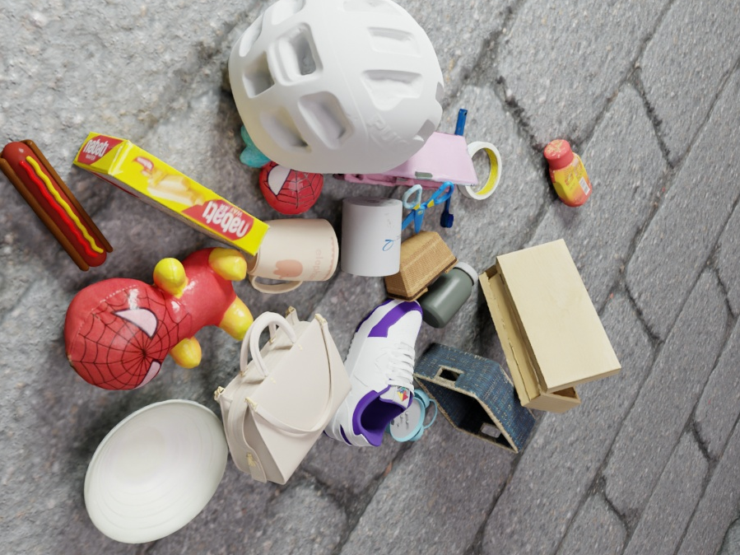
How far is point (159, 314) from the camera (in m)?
0.798
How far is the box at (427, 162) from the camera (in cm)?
108.6
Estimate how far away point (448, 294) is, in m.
1.187
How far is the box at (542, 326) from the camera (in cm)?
125.2
